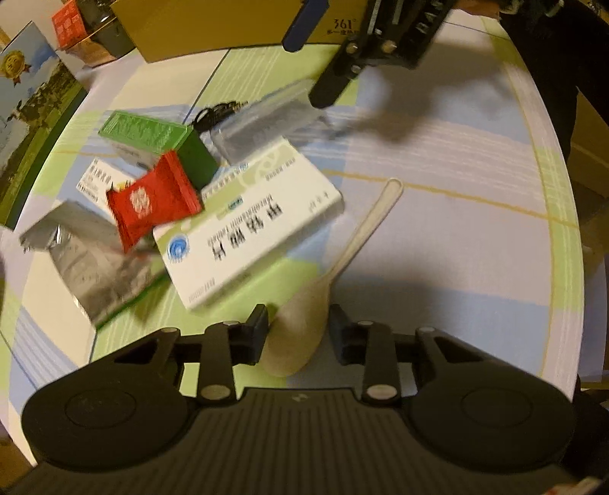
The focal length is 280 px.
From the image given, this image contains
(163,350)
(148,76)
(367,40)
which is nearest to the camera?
(163,350)

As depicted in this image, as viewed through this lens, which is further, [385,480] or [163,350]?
[163,350]

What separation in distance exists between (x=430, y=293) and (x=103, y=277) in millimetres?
219

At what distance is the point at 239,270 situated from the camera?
0.542 feet

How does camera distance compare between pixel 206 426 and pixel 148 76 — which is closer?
pixel 206 426

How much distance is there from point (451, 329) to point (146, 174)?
8.73 inches

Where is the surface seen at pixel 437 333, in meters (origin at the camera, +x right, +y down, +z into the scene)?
(0.049, 0.032, 0.090)

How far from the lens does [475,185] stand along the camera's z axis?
182 millimetres

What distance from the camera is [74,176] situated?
0.267 m

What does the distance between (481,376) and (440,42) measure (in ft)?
1.171

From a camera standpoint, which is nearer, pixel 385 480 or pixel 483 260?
pixel 385 480

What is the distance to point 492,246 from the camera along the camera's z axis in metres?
0.165

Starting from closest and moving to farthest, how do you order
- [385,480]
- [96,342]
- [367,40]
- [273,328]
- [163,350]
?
[385,480], [163,350], [367,40], [273,328], [96,342]

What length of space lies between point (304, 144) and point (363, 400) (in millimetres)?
199

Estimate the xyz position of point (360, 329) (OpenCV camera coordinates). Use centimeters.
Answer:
(2.3, 3.4, 10.5)

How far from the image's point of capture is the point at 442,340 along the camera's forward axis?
85mm

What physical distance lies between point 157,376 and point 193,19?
373 mm

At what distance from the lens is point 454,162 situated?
0.191 metres

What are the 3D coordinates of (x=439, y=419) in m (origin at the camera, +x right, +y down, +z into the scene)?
(0.030, 0.038, 0.047)

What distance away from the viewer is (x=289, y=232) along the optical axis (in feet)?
0.551

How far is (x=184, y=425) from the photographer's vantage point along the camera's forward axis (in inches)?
1.85

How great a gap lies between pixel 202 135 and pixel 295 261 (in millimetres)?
158

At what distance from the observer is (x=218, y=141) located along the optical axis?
0.588ft
